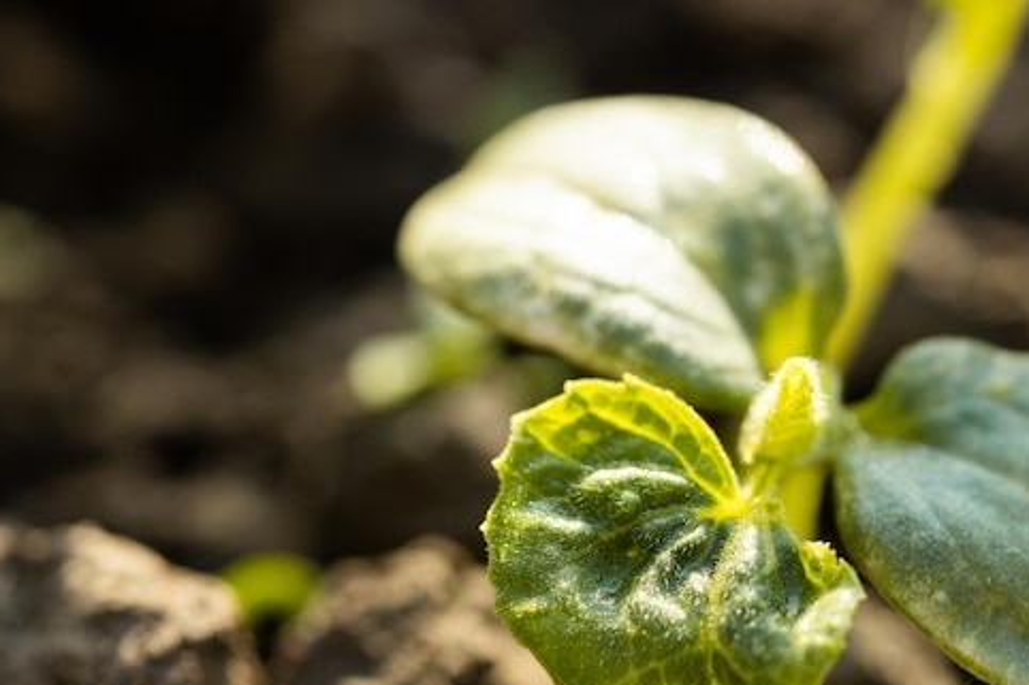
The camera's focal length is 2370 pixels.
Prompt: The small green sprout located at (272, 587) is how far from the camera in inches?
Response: 9

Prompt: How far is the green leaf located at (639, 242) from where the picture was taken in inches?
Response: 8

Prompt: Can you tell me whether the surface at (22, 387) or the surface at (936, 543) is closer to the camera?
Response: surface at (936, 543)

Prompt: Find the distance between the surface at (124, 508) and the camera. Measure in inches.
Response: 11

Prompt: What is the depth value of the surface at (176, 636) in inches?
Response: 8

